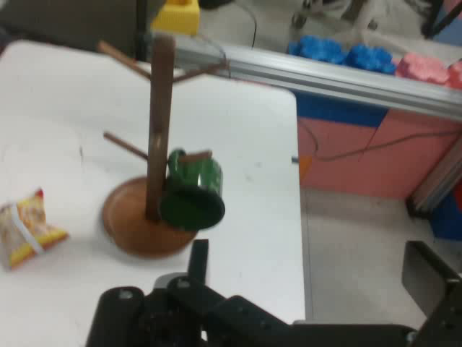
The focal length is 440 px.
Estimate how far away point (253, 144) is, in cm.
81.0
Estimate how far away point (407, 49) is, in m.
2.19
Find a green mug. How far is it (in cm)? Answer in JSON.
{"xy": [191, 205], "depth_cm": 58.0}
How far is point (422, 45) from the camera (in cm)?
224.5
